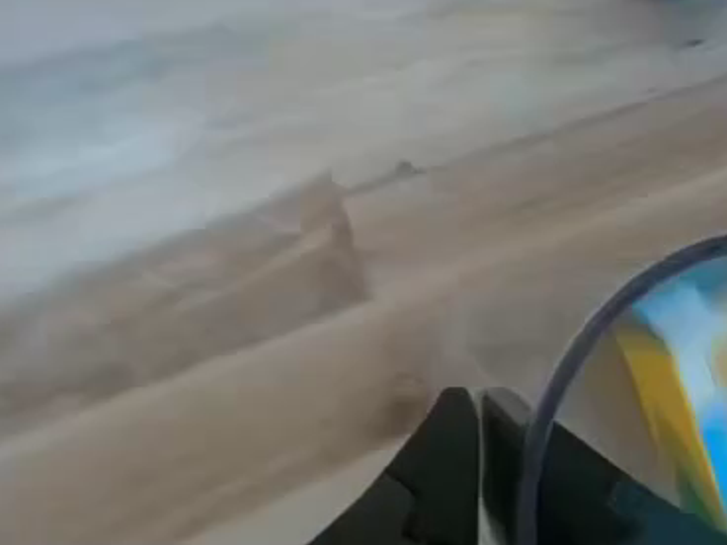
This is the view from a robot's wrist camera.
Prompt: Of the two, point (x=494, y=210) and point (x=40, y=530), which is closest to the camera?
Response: point (x=40, y=530)

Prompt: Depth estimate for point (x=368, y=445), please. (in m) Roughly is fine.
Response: 0.19 metres

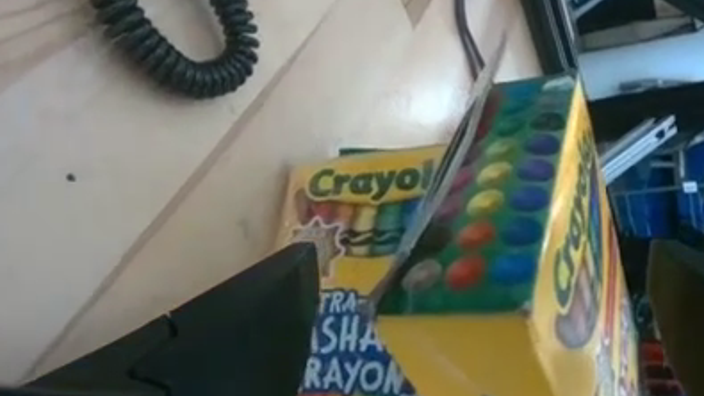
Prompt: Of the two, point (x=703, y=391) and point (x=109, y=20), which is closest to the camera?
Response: point (x=703, y=391)

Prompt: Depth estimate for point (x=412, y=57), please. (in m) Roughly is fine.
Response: 0.29 metres

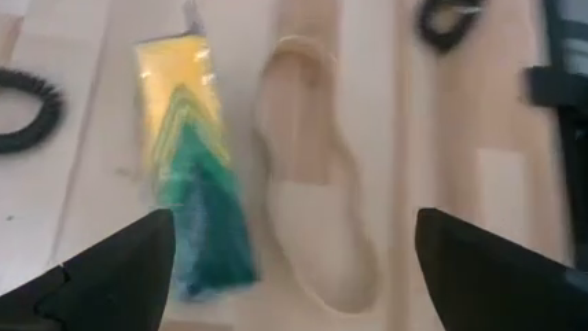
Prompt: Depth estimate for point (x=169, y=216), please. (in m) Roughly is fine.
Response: 0.10 metres

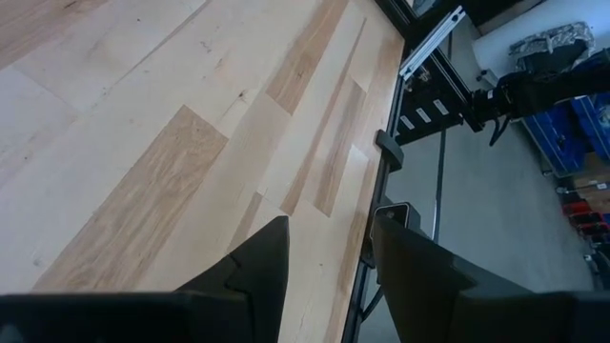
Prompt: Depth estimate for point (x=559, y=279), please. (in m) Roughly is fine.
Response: 3.72 metres

